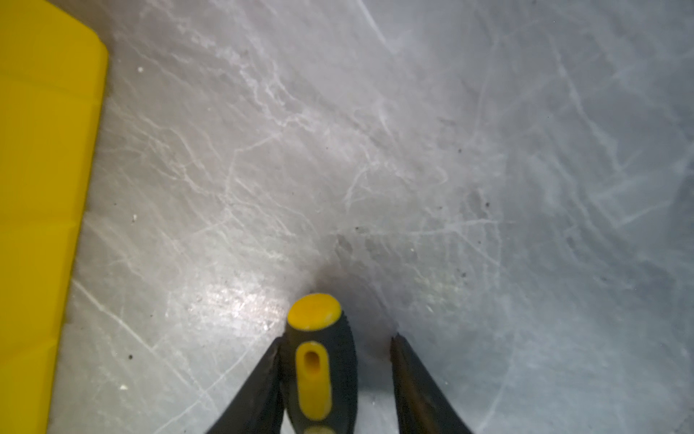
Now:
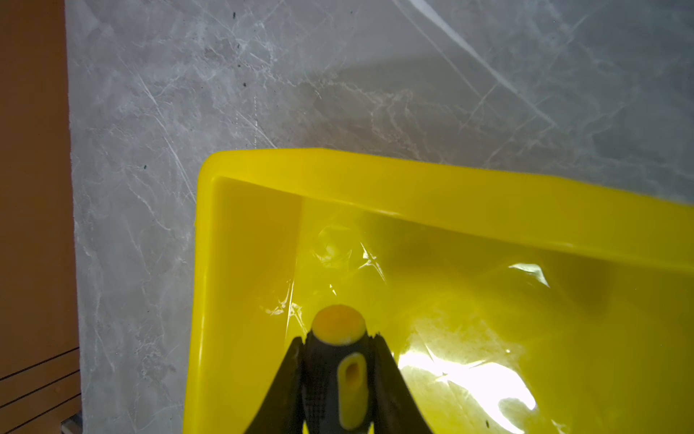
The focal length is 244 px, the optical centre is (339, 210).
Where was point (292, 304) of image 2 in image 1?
out of view
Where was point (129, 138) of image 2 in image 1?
out of view
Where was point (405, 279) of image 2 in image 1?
out of view
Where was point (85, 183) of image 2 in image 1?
out of view
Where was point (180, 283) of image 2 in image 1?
out of view
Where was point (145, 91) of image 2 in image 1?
out of view
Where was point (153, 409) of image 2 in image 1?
out of view
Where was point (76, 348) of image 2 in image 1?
out of view
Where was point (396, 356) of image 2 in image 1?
out of view
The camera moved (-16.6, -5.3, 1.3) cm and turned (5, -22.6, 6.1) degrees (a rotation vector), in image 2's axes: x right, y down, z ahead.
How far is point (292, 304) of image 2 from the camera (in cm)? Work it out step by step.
Same point in image 1: out of view, so can't triangulate
Estimated depth ≈ 17.4 cm
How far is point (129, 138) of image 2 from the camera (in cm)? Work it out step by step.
Same point in image 1: out of view, so can't triangulate
Estimated depth ≈ 25.7 cm
